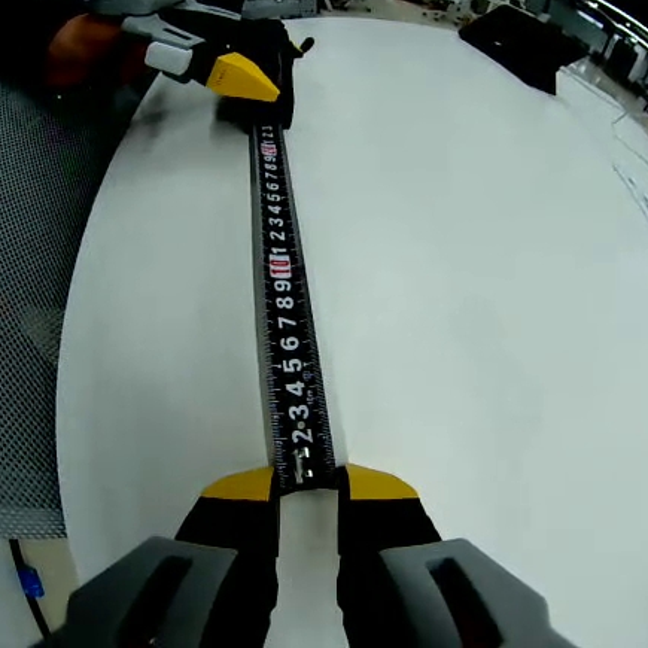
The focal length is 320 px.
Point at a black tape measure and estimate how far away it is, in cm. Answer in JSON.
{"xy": [304, 465], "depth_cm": 10.5}
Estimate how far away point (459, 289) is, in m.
0.157
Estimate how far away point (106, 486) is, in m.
0.115
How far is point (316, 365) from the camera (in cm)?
12.1
